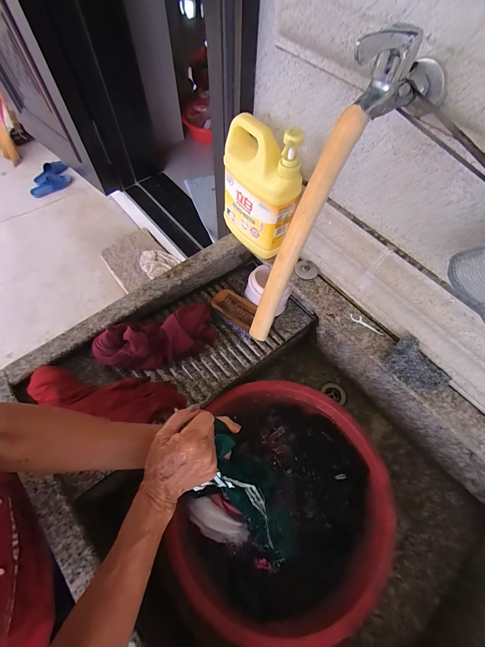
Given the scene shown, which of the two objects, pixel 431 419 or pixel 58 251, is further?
pixel 58 251

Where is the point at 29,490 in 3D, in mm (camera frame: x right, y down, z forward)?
(-290, 227, 387)

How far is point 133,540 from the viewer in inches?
11.47

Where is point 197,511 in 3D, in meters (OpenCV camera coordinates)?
(-0.075, 0.317, 0.480)

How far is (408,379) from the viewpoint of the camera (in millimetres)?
482

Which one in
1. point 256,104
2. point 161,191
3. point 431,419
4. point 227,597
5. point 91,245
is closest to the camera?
point 227,597

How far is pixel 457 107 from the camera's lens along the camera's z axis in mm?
268

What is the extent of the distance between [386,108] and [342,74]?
0.139m

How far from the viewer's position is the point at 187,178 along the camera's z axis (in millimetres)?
1463

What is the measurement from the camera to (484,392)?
434 millimetres

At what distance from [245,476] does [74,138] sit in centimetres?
168.3

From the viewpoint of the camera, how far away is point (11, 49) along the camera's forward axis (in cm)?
104.7

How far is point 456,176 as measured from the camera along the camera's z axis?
0.317 metres

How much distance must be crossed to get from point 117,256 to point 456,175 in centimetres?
138.7

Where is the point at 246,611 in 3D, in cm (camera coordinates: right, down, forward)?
(0.6, 41.8, 41.3)

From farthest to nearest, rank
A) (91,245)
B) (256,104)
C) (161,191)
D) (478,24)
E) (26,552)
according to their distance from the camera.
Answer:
1. (91,245)
2. (161,191)
3. (256,104)
4. (26,552)
5. (478,24)

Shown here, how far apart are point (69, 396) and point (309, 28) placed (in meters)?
0.568

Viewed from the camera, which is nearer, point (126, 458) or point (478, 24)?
point (478, 24)

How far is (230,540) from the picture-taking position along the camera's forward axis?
461 mm

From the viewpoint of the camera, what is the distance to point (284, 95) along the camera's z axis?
0.428 meters

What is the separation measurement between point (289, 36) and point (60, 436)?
0.552 metres

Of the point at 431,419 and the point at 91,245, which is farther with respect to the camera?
the point at 91,245

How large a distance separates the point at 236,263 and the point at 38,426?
0.501 meters
